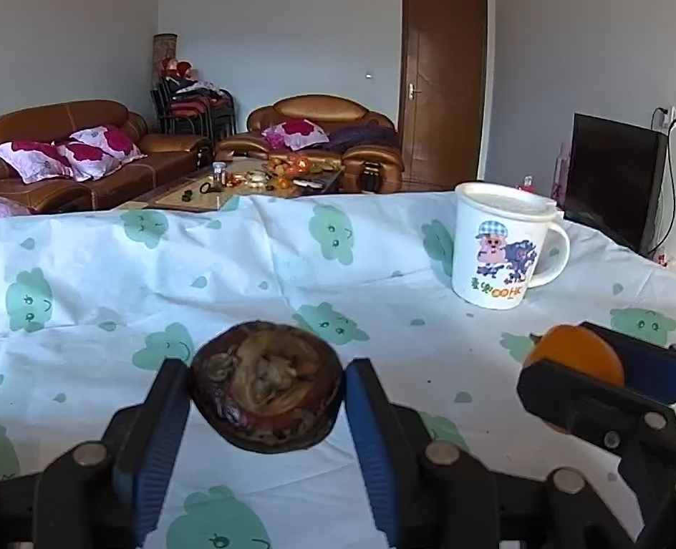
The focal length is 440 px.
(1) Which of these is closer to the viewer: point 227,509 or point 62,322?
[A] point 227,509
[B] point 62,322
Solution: [A]
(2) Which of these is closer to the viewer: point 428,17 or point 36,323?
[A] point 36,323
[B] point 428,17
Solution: [A]
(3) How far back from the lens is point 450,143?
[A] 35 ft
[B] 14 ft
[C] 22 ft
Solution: [B]
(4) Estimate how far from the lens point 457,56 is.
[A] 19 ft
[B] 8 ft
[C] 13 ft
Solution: [C]
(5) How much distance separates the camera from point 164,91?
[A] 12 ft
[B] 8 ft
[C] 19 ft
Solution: [A]
